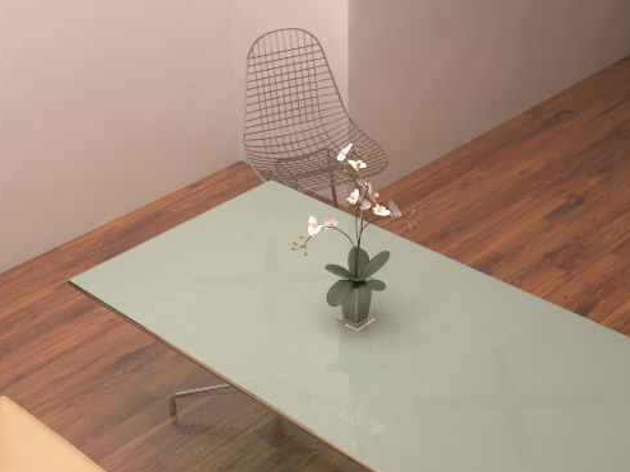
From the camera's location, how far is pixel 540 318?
340cm

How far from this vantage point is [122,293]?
355 cm

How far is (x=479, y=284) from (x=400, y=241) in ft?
1.17

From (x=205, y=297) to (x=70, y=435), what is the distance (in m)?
0.76

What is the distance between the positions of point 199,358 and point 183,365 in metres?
0.92

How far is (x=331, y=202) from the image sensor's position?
5.20 meters

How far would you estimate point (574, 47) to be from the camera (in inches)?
243

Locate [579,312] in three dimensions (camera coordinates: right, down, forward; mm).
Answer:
(1023, 299, 4412)

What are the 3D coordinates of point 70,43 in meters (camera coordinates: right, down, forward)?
(-1.00, -0.79, 4.60)

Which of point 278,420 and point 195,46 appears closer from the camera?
point 278,420

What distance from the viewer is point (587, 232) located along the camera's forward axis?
4.94 m

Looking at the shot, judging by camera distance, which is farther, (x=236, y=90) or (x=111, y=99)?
(x=236, y=90)

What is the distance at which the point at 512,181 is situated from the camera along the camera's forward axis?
5.35 metres

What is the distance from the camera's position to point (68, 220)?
4.90 meters

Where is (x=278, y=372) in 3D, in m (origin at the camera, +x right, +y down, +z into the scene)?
(-0.11, 0.39, 3.19)

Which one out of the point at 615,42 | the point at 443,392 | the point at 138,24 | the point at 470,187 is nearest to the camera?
the point at 443,392

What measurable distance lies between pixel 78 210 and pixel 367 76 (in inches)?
54.9

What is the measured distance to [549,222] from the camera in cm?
502

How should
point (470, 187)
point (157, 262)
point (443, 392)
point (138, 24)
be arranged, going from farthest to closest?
point (470, 187)
point (138, 24)
point (157, 262)
point (443, 392)

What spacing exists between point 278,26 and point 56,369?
73.3 inches

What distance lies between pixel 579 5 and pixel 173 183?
93.7 inches

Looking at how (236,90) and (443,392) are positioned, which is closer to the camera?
(443,392)

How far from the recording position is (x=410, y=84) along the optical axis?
17.0 ft
